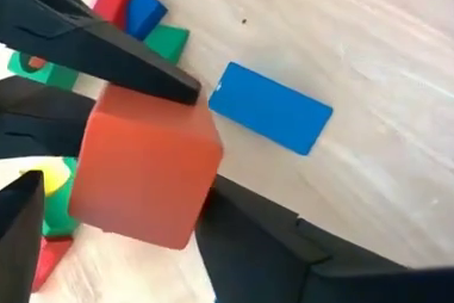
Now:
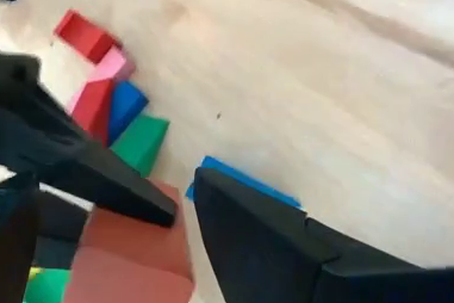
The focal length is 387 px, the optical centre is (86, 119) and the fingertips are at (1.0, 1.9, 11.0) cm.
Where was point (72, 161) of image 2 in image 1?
[78, 29]
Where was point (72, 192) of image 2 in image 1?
[80, 70]
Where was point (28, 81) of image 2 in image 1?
out of view
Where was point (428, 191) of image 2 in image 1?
out of view
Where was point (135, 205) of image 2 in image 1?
[151, 78]
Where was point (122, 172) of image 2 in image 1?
[137, 46]
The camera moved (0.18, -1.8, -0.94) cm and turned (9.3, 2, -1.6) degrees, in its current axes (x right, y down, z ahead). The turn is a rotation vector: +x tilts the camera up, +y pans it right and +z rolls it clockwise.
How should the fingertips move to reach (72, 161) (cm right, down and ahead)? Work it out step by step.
In image 1: (78, 29)
Lens distortion: small
Corrected for the turn = (78, 29) rotated by (-9.3, -2, 1.6) degrees = (66, 93)
Parallax in y = 93 − 161 = -68 px
Pixels from centre = 93 − 119 = -26 px
Depth = (focal length × move down − pixels from centre × move ahead) / parallax = (387 × (-1.8) − (-26) × (-0.94)) / (-68) = (-696.6 − 24.44) / (-68) = -721.04 / (-68) = 10.6 cm
Right of the camera = (x − centre x) × depth / focal length = (72 − 86) × 10.6 / 387 = -0.4 cm
Down from the camera = (y − centre y) × depth / focal length = (161 − 119) × 10.6 / 387 = 1.2 cm
Offset = (right, down, depth) − fingertips = (-0.4, 1.2, 10.6) − (1.0, 1.9, 11.0) = (-1.4, -0.7, -0.4) cm
Is that point where the fingertips would close? yes
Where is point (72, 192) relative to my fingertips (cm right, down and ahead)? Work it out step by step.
In image 1: (80, 70)
Lens distortion: small
Corrected for the turn = (80, 70) rotated by (-9.3, -2, 1.6) degrees = (67, 133)
Parallax in y = 133 − 192 = -59 px
Pixels from centre = 133 − 119 = 14 px
Depth = (focal length × move down − pixels from centre × move ahead) / parallax = (387 × (-1.8) − 14 × (-0.94)) / (-59) = (-696.6 − (-13.16)) / (-59) = -683.44 / (-59) = 11.6 cm
Right of the camera = (x − centre x) × depth / focal length = (72 − 86) × 11.6 / 387 = -0.4 cm
Down from the camera = (y − centre y) × depth / focal length = (192 − 119) × 11.6 / 387 = 2.2 cm
Offset = (right, down, depth) − fingertips = (-0.4, 2.2, 11.6) − (1.0, 1.9, 11.0) = (-1.4, 0.3, 0.6) cm
Is that point where the fingertips would close? maybe
